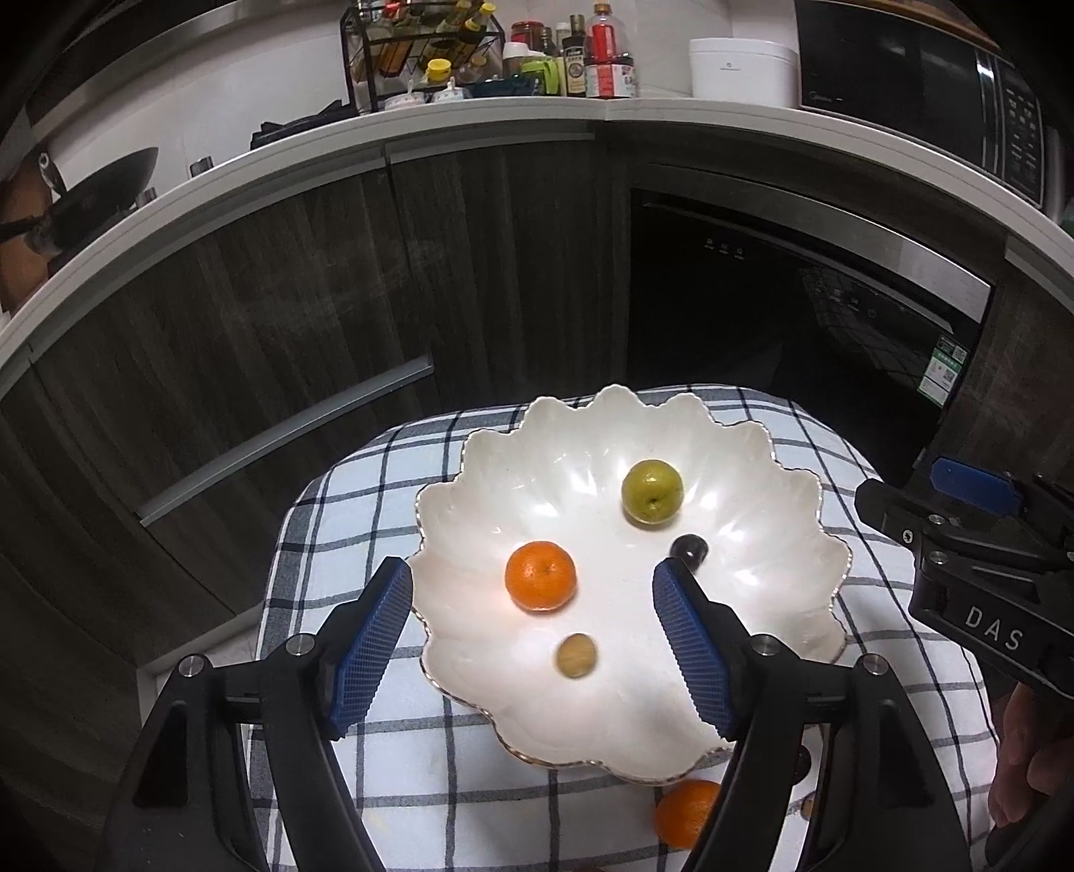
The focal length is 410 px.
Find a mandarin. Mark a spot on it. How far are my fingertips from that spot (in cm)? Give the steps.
Where the fingertips would meet: pixel (531, 564), depth: about 13.1 cm
Mandarin: pixel (540, 576), depth: about 24.8 cm
Forward = object depth - fingertip depth = 24.8 - 13.1 = 11.7 cm
Right of the fingertips: about 0.5 cm
Down from the fingertips: about 3.9 cm
Total distance = sqrt(forward^2 + right^2 + down^2) = sqrt(11.7^2 + 0.5^2 + 3.9^2) = 12.3 cm
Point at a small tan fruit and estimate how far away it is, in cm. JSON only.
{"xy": [575, 657], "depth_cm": 22.3}
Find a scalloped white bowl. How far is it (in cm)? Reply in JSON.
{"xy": [771, 469], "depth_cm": 27.3}
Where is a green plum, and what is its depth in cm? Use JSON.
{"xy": [650, 490], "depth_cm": 28.4}
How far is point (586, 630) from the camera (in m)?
0.253
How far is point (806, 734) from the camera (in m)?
0.177
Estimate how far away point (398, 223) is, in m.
0.477
